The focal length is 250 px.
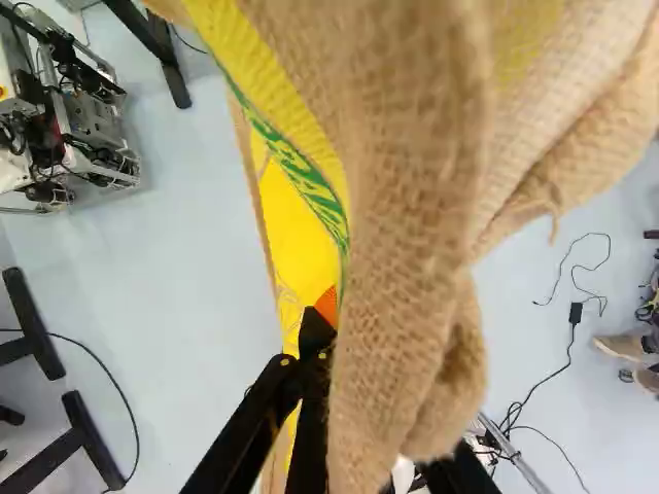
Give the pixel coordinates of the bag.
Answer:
(412,206)

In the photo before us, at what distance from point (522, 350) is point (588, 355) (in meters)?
0.406

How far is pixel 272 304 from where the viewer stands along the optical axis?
3.969 ft

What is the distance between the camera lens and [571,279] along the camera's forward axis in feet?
4.260

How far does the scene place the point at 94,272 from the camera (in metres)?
1.144

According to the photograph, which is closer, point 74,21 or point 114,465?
point 74,21

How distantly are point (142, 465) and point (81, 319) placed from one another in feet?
2.703

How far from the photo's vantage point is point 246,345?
1.225 m

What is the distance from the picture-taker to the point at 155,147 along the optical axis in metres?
1.114

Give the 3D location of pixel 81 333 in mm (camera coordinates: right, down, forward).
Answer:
(-1256, 375, 1166)

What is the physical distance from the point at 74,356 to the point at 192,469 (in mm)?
825

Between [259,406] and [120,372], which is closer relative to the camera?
[259,406]

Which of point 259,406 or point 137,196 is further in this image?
point 137,196

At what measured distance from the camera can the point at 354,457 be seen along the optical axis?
0.080 m

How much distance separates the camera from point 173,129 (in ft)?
3.650

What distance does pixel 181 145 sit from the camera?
1.121 m

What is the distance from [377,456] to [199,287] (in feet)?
4.290

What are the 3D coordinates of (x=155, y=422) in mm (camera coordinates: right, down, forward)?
(-934, 841, 1228)
